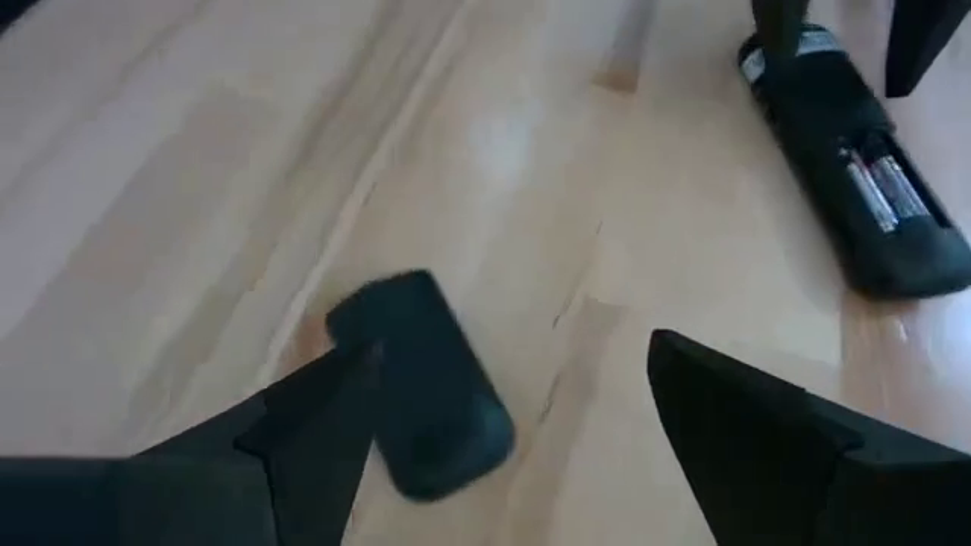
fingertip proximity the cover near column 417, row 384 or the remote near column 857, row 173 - The cover.
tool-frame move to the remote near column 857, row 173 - Right: 140 mm, up: 25 mm and forward: 102 mm.
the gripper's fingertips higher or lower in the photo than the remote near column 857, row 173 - Lower.
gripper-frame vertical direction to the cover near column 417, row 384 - Down.
